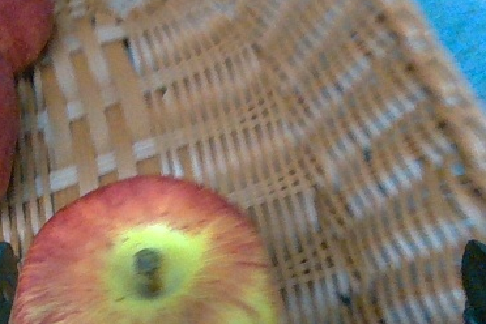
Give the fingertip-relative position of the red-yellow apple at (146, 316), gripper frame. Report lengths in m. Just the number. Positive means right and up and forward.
[-0.017, -0.026, +0.007]
